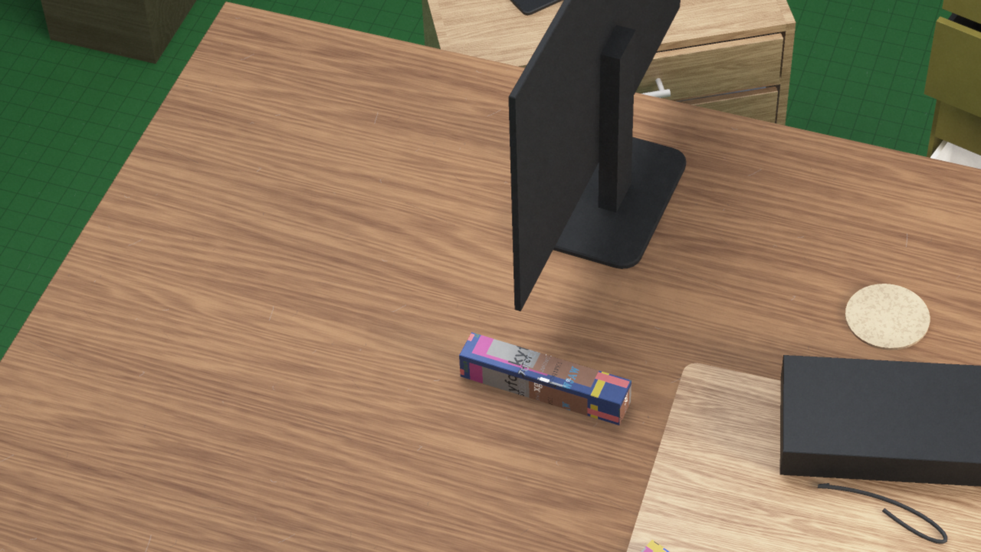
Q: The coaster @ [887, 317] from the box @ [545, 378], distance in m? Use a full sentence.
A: As the crow flies, the coaster @ [887, 317] to the box @ [545, 378] is 0.44 m.
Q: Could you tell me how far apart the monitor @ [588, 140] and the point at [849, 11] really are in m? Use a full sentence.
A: The distance from the monitor @ [588, 140] to the point at [849, 11] is 1.58 m.
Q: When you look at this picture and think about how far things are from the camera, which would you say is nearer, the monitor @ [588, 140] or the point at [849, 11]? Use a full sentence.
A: Checking the monitor @ [588, 140] against the point at [849, 11], the one with less depth is the monitor @ [588, 140].
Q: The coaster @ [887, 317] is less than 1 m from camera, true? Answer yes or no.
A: No
